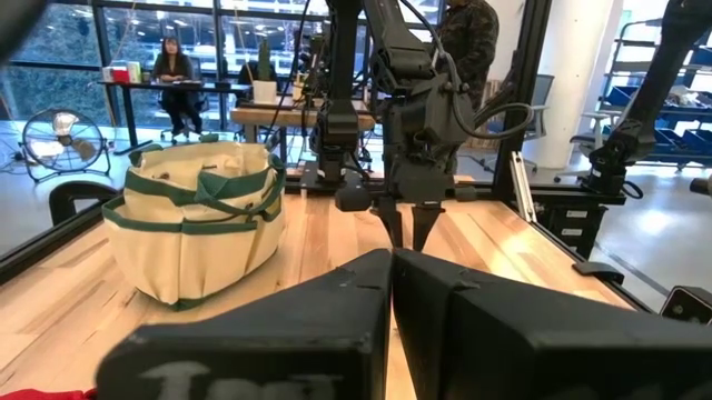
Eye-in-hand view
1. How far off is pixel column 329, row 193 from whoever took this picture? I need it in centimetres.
73 cm.
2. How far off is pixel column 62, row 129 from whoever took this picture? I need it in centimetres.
320 cm.
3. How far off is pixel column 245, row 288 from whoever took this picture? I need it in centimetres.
42 cm.
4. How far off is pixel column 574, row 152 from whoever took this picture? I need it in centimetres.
369 cm.
